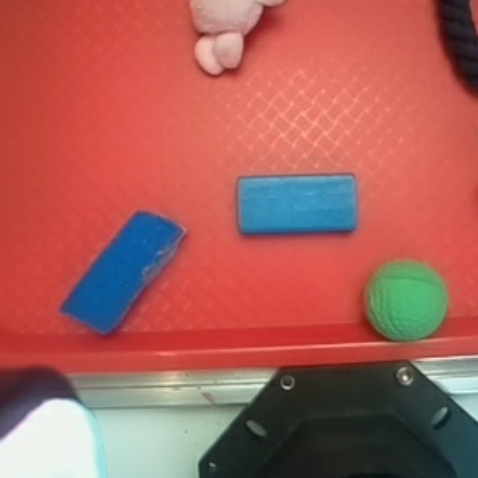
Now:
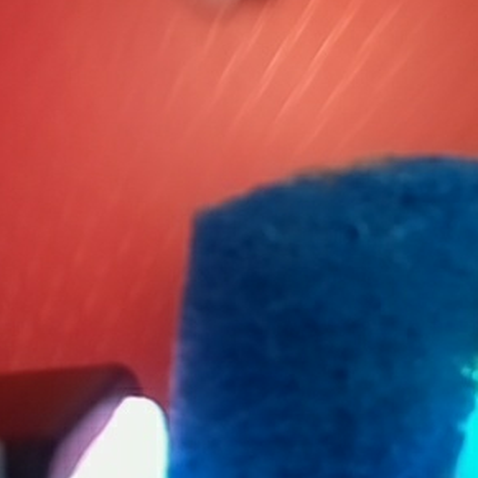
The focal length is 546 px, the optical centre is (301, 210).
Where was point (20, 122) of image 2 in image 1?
[128, 116]
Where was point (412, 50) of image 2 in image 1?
[303, 108]
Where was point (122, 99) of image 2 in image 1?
[173, 112]
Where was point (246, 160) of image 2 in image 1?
[222, 146]
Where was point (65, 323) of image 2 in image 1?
[129, 206]
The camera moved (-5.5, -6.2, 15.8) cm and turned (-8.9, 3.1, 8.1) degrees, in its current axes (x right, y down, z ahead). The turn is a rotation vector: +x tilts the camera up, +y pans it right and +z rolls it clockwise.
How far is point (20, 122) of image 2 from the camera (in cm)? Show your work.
Match in image 1: (128, 116)
Lens distortion: too large to triangulate
Depth ≈ 12.9 cm
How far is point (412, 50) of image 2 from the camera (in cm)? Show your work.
Match in image 1: (303, 108)
Lens distortion: small
With the camera's turn undone = (303, 108) rotated by (8.9, -3.1, -8.1) degrees = (252, 20)
Parallax in x = 252 - 412 = -160 px
Pixels from centre = 252 - 301 = -49 px
Depth = (focal length · move right - pixels from centre · move ahead) / parallax = (546 · (-5.5) - (-49) · 15.8) / (-160) = (-3003 - (-774.2)) / (-160) = -2228.8 / (-160) = 13.9 cm
